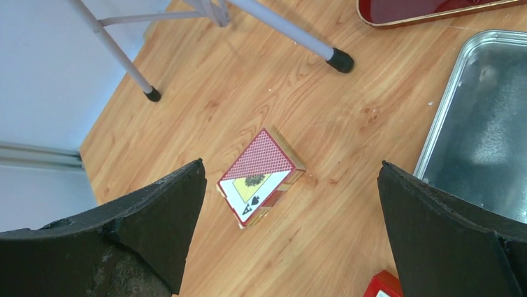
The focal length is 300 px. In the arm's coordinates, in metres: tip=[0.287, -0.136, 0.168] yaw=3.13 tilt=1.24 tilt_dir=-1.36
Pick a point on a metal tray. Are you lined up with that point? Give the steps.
Metal tray: at (503, 150)
Where the gripper would land if lowered straight down: (384, 192)
Error right in the picture ≈ 0.095 m
Error up in the picture ≈ 0.027 m
Picture right, in the arm's axes = (cos(yaw), sin(yaw)) = (cos(3.13), sin(3.13)) = (-1.000, 0.012)
Picture up, in the arm's axes = (-sin(yaw), cos(yaw)) = (-0.012, -1.000)
Move = error right × picture right + error up × picture up = 0.095 × (-1.000, 0.012) + 0.027 × (-0.012, -1.000) = (-0.095, -0.026) m
Target = tip + move = (0.287, -0.136) + (-0.095, -0.026) = (0.192, -0.162) m
Distance to move = √((-0.095)² + (-0.026)²) = 0.098 m
Lined up (within 0.02 m)? 0.098 ≥ 0.02, so no
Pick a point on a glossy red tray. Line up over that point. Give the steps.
Glossy red tray: at (398, 2)
Where the gripper would land if lowered straight down: (384, 192)
Error right in the picture ≈ 0.032 m
Error up in the picture ≈ 0.182 m
Picture right, in the arm's axes = (cos(yaw), sin(yaw)) = (cos(3.13), sin(3.13)) = (-1.000, 0.012)
Picture up, in the arm's axes = (-sin(yaw), cos(yaw)) = (-0.012, -1.000)
Move = error right × picture right + error up × picture up = 0.032 × (-1.000, 0.012) + 0.182 × (-0.012, -1.000) = (-0.034, -0.182) m
Target = tip + move = (0.287, -0.136) + (-0.034, -0.182) = (0.253, -0.318) m
Distance to move = √((-0.034)² + (-0.182)²) = 0.185 m
Lined up before moving (within 0.02 m)? 0.185 ≥ 0.02, so no
